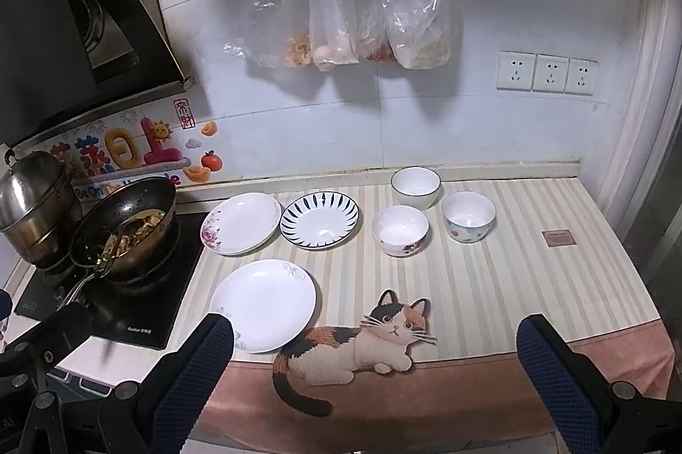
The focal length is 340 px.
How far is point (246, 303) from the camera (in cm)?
61.3
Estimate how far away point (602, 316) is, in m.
0.54
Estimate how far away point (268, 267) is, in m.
0.68
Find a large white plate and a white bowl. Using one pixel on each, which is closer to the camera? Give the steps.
Large white plate: at (239, 223), depth ≈ 80.0 cm
White bowl: at (399, 228), depth ≈ 72.2 cm
Compare the depths: 72.2 < 80.0
Closer to the camera: white bowl
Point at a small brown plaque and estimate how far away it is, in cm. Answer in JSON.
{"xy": [557, 238], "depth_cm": 69.2}
